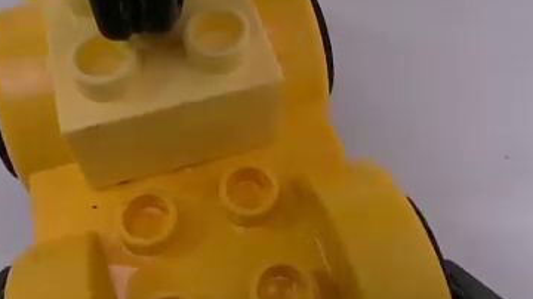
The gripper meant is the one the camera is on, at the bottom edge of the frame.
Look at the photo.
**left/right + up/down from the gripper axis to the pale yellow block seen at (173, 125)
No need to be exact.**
1 cm left, then 3 cm up

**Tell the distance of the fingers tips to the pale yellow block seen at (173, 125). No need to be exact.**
Approx. 3 cm

